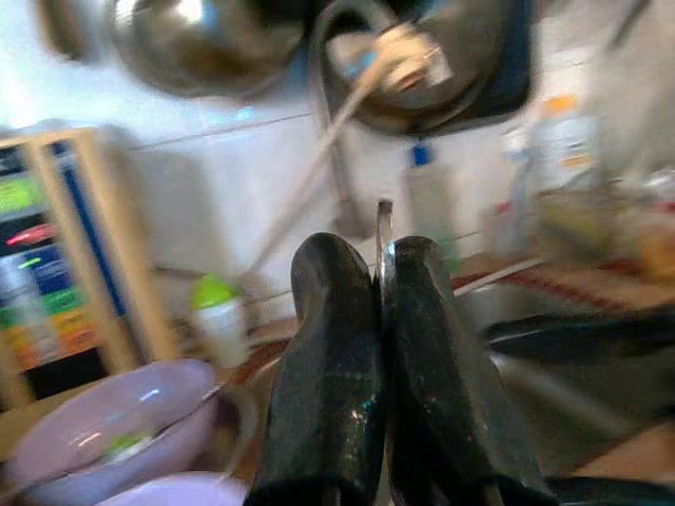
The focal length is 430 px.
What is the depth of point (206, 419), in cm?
32.8
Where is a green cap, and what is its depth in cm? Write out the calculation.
Position in the image: (212, 292)
Edges: (192, 296), (227, 284)
Size in pixels = sqrt((227 - 192)**2 + (296 - 284)**2) = 37 px
Real size ~ 4.0 cm
Depth = focal length * real size / size in pixels = 430 * 4.0 / 37 = 46.5 cm
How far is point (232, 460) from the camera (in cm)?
31.7
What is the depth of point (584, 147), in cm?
66.3
